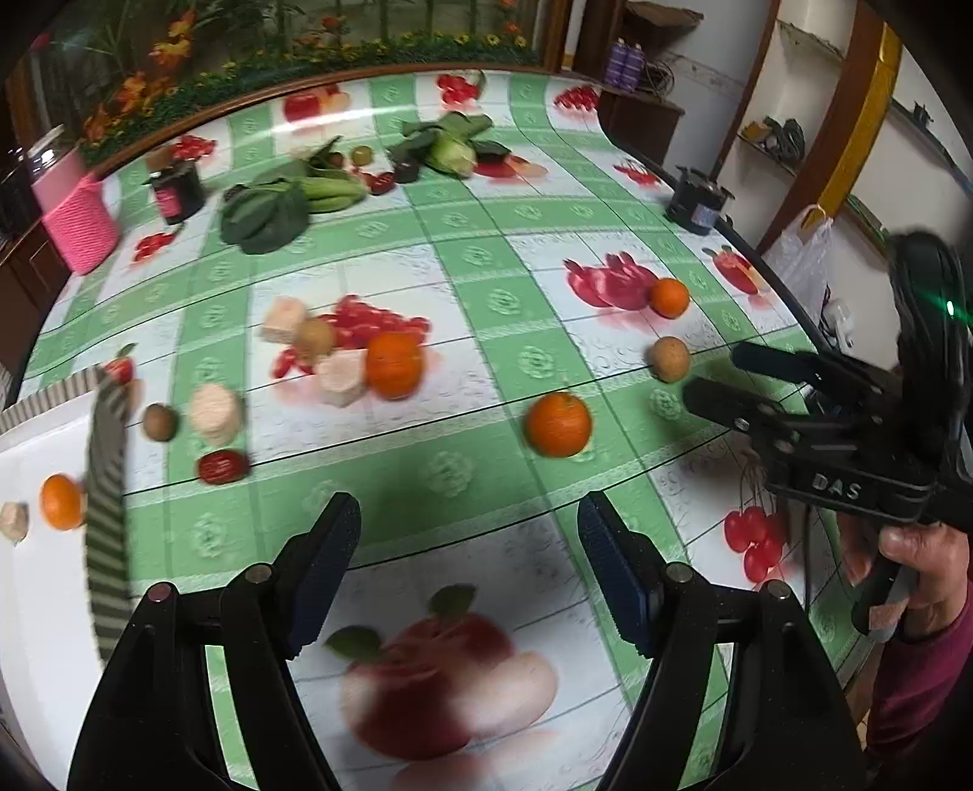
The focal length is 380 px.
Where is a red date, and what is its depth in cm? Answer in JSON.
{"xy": [218, 468], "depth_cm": 14.6}
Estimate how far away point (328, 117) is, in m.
0.36
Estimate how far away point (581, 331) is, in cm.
22.8
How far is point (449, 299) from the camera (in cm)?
23.0
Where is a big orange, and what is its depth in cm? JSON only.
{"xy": [559, 418], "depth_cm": 16.2}
